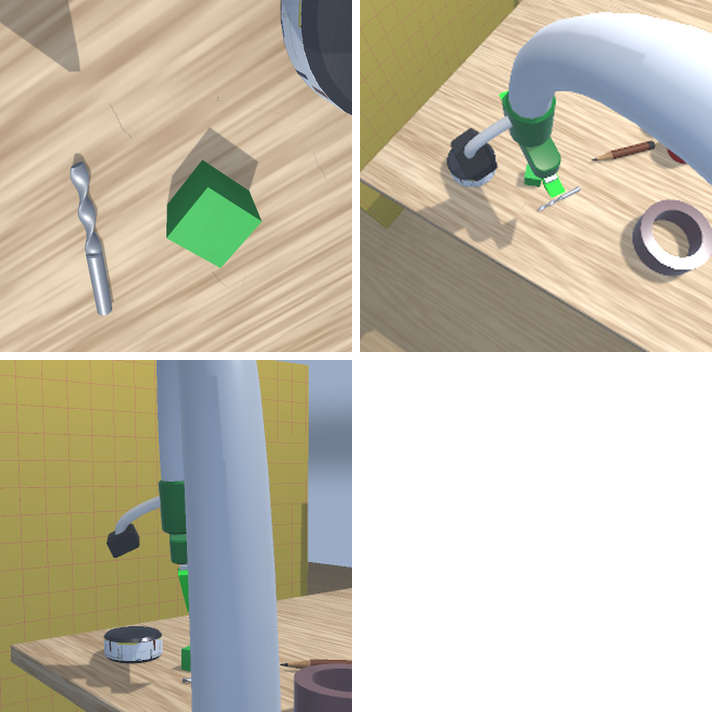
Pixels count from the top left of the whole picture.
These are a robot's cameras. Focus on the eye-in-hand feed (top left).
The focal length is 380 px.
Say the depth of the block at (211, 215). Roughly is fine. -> 16 centimeters
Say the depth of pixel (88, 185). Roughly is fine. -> 18 centimeters
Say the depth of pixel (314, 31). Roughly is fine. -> 12 centimeters
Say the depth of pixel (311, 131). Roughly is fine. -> 17 centimeters
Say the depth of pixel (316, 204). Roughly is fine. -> 19 centimeters
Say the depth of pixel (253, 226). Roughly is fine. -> 16 centimeters
